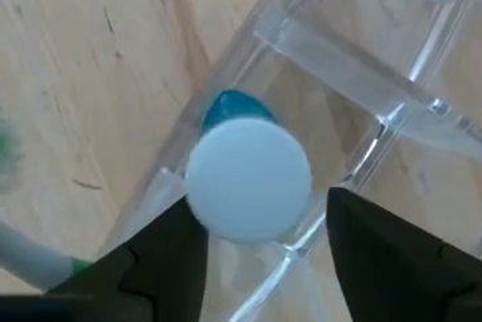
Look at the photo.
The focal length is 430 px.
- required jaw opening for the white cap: 2.3 centimetres
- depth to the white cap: 7.8 centimetres
